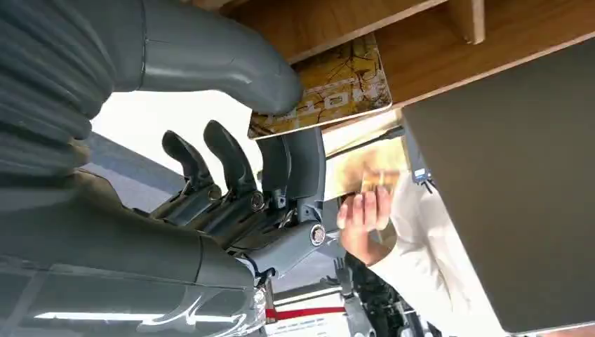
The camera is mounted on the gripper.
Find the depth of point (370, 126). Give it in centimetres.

The camera is 36.7 cm from point (370, 126).

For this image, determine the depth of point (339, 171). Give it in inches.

Estimated at 17.5 in.

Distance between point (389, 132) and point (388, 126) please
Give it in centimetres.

1.3 cm

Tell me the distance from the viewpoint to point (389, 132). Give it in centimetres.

38.3 cm from the camera.

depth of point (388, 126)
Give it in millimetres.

About 374 mm from the camera.

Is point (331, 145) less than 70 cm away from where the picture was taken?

Yes

